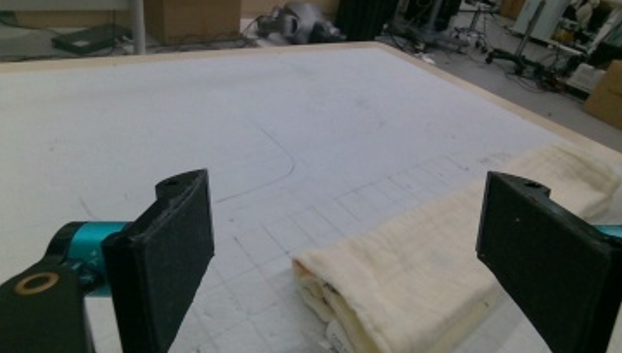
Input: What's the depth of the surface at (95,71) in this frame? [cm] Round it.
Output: 35 cm
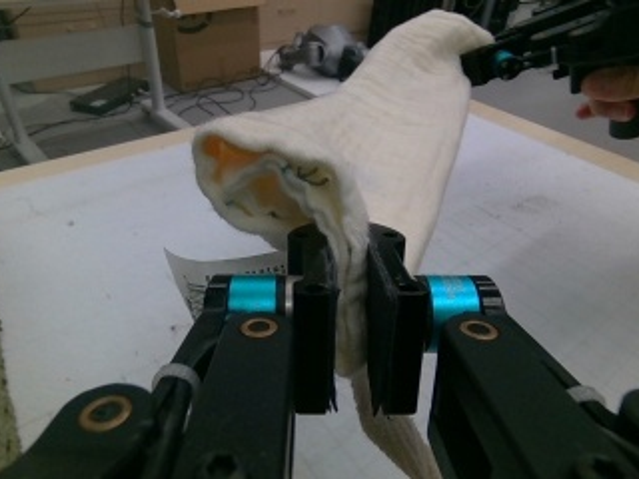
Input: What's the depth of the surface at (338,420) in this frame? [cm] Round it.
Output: 24 cm
